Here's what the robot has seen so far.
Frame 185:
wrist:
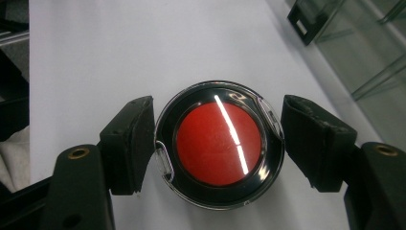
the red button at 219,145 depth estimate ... 86 mm
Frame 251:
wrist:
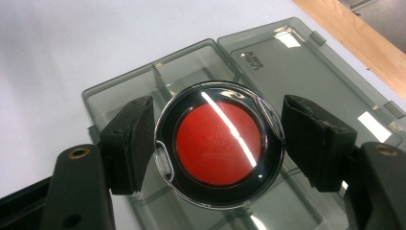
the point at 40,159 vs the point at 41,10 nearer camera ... the point at 40,159
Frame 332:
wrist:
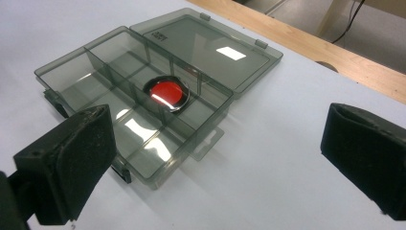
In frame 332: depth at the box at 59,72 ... 255 mm
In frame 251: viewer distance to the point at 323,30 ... 281 mm
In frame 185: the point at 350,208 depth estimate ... 65 mm
